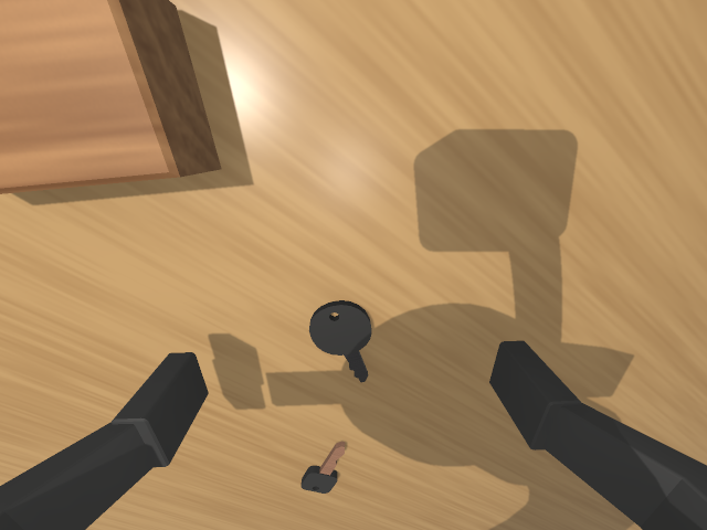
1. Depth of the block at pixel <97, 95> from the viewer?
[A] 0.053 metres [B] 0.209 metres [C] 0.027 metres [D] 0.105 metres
A
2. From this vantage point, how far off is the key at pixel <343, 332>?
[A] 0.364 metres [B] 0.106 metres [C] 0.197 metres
B
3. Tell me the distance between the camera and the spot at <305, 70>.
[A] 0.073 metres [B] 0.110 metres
A
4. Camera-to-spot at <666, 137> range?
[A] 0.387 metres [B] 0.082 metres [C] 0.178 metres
B
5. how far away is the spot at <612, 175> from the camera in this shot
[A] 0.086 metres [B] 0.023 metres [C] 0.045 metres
A
